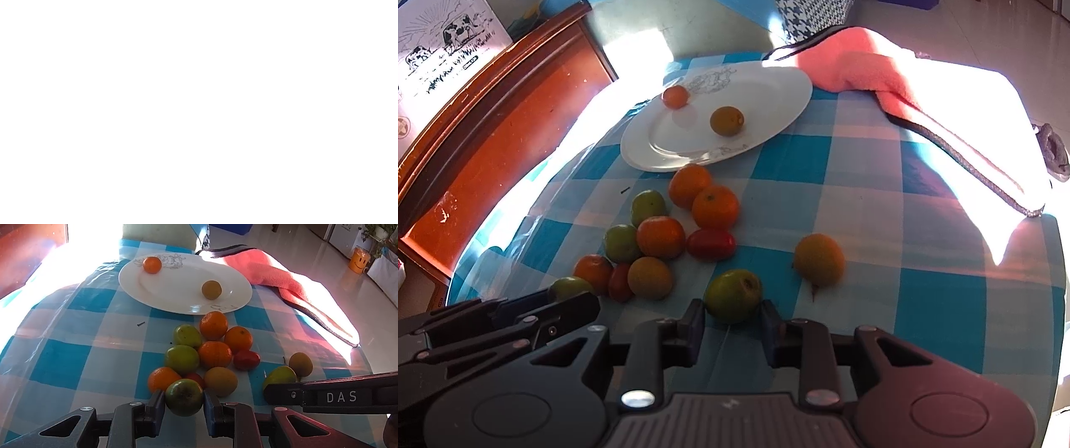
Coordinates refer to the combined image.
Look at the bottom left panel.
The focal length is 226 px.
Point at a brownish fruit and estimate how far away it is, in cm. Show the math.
Pixel: (211, 289)
Edges: (201, 290), (221, 290)
Size in the image = 221 − 201 = 20 px
Physical size ≈ 2.8 cm
Distance from the camera = focal length × physical size ÷ size in the image = 226 × 2.8 ÷ 20 = 31.6 cm
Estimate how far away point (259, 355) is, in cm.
25.4
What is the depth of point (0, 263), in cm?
23.7
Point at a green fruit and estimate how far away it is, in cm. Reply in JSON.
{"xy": [184, 397], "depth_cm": 14.0}
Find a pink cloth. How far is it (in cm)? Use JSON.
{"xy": [273, 279], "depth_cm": 36.0}
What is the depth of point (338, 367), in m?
0.261
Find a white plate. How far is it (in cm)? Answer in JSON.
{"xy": [173, 294], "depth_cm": 31.9}
